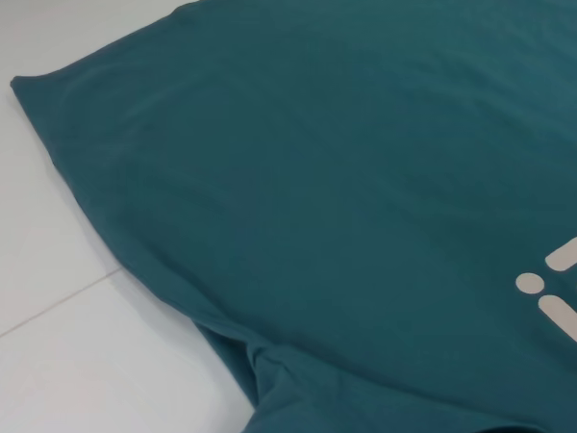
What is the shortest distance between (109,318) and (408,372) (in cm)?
18.3

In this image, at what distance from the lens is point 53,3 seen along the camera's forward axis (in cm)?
70.7

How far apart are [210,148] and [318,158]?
8.9 centimetres

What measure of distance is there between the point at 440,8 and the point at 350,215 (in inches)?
9.62

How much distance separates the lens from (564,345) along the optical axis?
0.921 ft

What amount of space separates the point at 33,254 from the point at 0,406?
0.377ft

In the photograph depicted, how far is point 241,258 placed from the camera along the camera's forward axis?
365 mm

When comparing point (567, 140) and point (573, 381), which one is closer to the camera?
point (573, 381)

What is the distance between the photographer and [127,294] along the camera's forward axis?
36.9 cm

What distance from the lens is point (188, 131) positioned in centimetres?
46.8

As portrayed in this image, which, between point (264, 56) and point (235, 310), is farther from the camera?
point (264, 56)

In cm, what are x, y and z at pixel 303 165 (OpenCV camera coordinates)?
(1.1, -3.6, 41.2)

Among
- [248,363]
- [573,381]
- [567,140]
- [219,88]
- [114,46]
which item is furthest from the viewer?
[114,46]

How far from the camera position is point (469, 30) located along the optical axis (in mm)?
478

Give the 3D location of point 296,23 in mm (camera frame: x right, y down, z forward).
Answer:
(8, -179, 545)

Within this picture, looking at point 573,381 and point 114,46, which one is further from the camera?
point 114,46

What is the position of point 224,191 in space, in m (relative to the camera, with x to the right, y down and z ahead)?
(-0.045, -0.018, 0.411)

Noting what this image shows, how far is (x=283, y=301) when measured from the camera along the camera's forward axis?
33.6 centimetres

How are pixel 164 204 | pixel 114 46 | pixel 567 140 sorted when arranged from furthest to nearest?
pixel 114 46 → pixel 164 204 → pixel 567 140

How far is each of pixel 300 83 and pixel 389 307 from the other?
0.23 m

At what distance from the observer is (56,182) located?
1.525 feet

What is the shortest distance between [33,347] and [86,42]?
37.4cm

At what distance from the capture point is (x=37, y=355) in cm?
35.2
